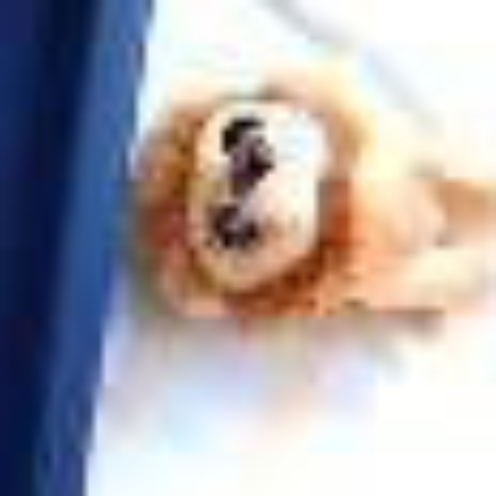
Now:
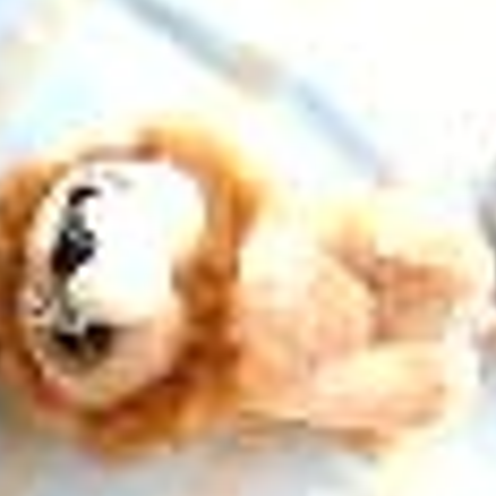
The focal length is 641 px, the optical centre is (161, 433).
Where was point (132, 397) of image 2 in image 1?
[268, 283]
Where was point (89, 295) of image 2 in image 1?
[262, 198]
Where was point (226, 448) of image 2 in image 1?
[317, 330]
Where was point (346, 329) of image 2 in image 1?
[424, 232]
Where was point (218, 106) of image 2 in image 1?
[319, 62]
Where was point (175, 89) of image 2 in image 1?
[281, 48]
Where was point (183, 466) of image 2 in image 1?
[289, 343]
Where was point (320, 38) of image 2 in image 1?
[381, 12]
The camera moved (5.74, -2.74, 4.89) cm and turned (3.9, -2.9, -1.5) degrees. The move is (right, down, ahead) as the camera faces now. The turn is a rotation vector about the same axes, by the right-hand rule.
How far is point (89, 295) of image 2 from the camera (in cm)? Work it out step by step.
Match in image 1: (262, 198)
Lens distortion: too large to triangulate
Estimated depth ≈ 13.1 cm
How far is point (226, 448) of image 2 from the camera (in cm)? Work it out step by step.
Match in image 1: (317, 330)
Lens distortion: small
Corrected for the turn = (317, 330) rotated by (-3.9, 2.9, 1.5) degrees = (352, 378)
Shift in x = 352 - 226 = 126 px
Pixels from centre = 352 - 161 = 191 px
Depth = (focal length × move right - pixels from centre × move ahead) / shift = (641 × 5.74 - 191 × 4.89) / 126 = (3679.34 - 933.99) / 126 = 2745.35 / 126 = 21.8 cm
